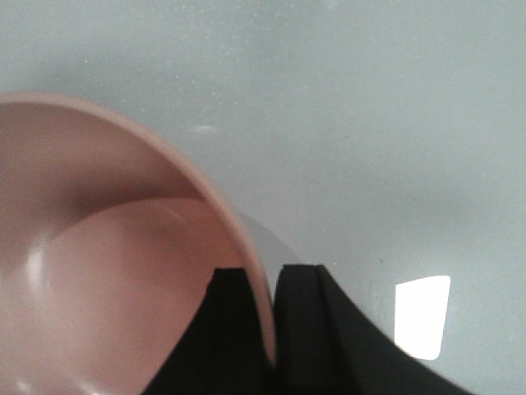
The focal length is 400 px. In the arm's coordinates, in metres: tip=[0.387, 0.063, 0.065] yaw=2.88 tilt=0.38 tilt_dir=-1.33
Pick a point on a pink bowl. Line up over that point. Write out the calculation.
Pink bowl: at (117, 232)
Where the gripper would land: (271, 299)
Offset right in the picture ~ -0.064 m
Offset up in the picture ~ 0.016 m
Picture right, in the arm's axes = (cos(yaw), sin(yaw)) = (cos(2.88), sin(2.88)) = (-0.966, 0.259)
Picture up, in the arm's axes = (-sin(yaw), cos(yaw)) = (-0.259, -0.966)
Move = offset right * picture right + offset up * picture up = -0.064 * (-0.966, 0.259) + 0.016 * (-0.259, -0.966) = (0.058, -0.032) m
Goal = tip + move = (0.387, 0.063) + (0.058, -0.032) = (0.445, 0.031) m
Length of the move = sqrt(0.058**2 + (-0.032)**2) = 0.066 m
Already lined up (within 0.02 m)? 0.066 >= 0.02, so no
